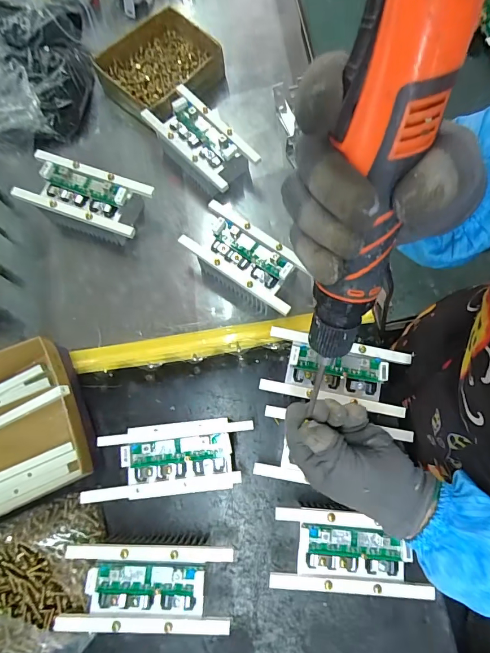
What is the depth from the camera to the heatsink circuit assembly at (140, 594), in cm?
42.8
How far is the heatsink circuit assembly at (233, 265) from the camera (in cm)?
52.6
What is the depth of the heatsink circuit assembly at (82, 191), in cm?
54.3
